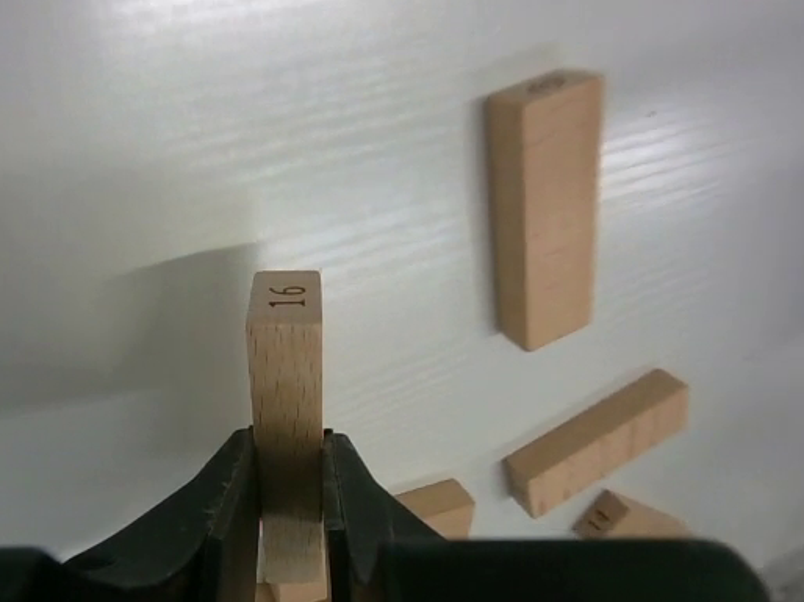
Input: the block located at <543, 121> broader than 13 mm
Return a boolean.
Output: true
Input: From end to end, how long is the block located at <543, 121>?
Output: It comes to about 76 mm.
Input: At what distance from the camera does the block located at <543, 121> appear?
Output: 149 mm or so.
